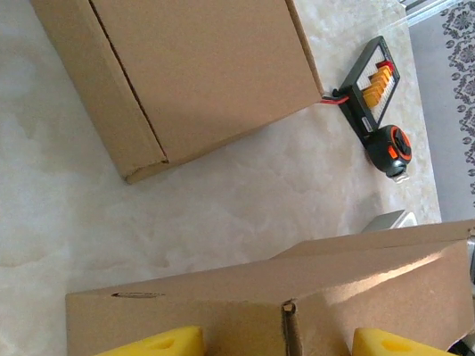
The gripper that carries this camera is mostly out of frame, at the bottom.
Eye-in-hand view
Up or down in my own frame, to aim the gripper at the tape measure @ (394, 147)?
Down.
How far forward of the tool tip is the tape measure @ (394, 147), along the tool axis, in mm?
Approximately 332 millimetres.
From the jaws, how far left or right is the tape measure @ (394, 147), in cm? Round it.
14 centimetres to the right.
